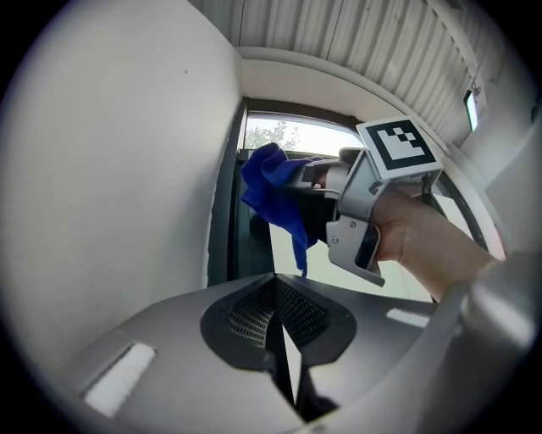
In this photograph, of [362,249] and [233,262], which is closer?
[362,249]

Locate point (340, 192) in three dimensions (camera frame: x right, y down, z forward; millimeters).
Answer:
(64, -21, 112)

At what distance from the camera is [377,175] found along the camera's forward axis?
0.295 ft

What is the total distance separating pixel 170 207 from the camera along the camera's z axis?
101 mm

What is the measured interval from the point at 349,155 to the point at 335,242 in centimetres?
8.8

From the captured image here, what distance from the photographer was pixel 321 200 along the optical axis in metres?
0.15

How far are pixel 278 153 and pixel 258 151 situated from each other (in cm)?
2.5

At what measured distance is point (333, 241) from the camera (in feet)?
0.39

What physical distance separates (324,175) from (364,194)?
50 millimetres

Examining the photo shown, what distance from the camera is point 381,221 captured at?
4.16 inches

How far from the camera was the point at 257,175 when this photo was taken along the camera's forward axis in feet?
0.52

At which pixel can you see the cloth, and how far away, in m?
(273, 193), 0.164 m

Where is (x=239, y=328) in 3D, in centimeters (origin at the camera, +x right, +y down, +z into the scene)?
(-2.0, 6.8, 6.0)

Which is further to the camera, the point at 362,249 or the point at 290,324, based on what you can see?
the point at 362,249

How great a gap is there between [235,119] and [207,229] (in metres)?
0.48

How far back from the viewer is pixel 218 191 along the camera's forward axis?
219 mm

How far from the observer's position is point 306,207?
6.44 inches

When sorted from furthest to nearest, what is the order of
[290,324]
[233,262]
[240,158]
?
1. [240,158]
2. [233,262]
3. [290,324]
